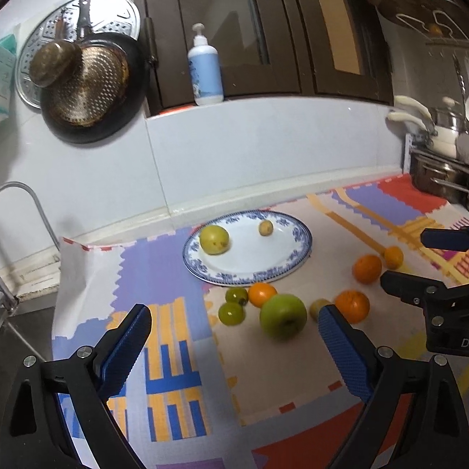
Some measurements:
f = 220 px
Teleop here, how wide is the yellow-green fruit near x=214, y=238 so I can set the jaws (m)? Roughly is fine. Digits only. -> 0.05
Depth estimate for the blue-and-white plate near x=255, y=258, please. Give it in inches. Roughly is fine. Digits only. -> 14
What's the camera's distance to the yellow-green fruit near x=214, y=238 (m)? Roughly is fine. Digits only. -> 0.35
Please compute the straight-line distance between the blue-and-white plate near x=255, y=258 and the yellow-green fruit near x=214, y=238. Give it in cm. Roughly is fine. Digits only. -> 7
